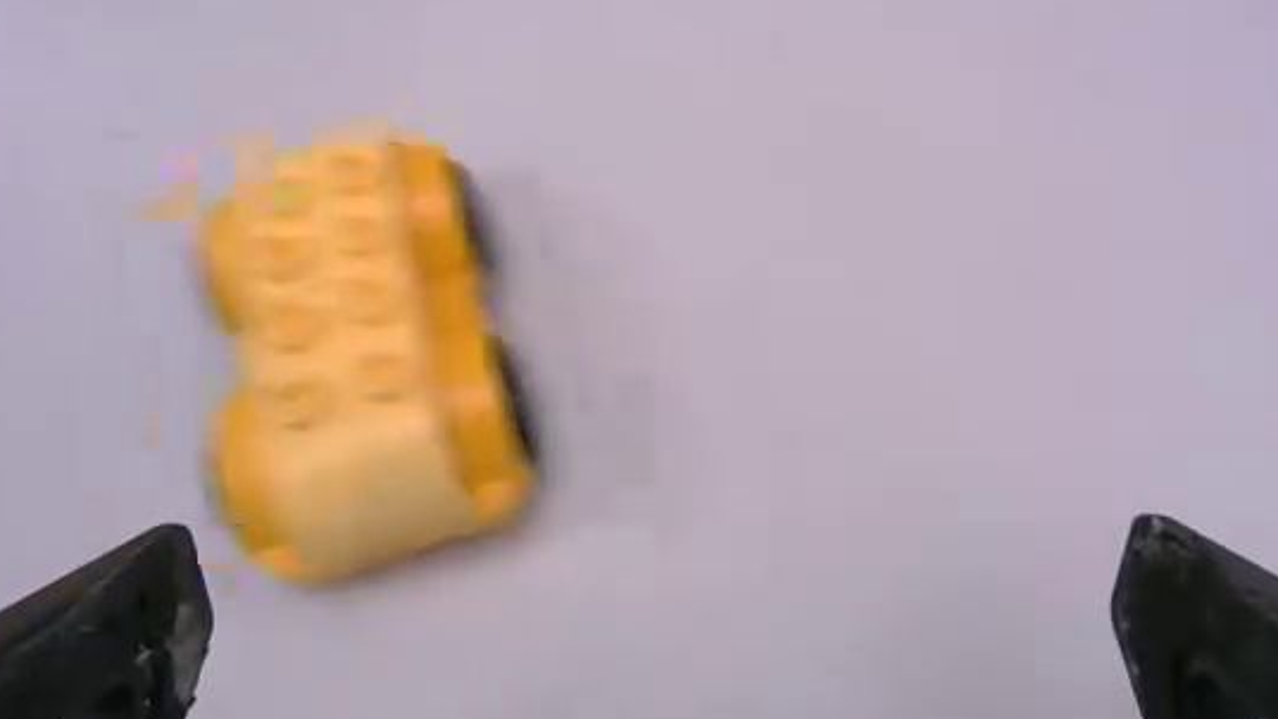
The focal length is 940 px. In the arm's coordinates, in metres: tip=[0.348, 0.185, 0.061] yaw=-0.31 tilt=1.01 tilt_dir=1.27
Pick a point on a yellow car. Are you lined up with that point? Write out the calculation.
Yellow car: pixel (372, 441)
Going straight down, the gripper lands at: (674, 686)
Offset right in the picture ~ -0.054 m
Offset up in the picture ~ 0.036 m
Picture right, in the arm's axes = (cos(yaw), sin(yaw)) = (cos(-0.31), sin(-0.31)) = (0.952, -0.305)
Picture up, in the arm's axes = (-sin(yaw), cos(yaw)) = (0.305, 0.952)
Move = offset right * picture right + offset up * picture up = -0.054 * (0.952, -0.305) + 0.036 * (0.305, 0.952) = (-0.040, 0.051) m
Goal = tip + move = (0.348, 0.185) + (-0.040, 0.051) = (0.308, 0.236) m
Distance to move = sqrt((-0.040)**2 + 0.051**2) = 0.065 m
Lined up (within 0.02 m)? 0.065 >= 0.02, so no
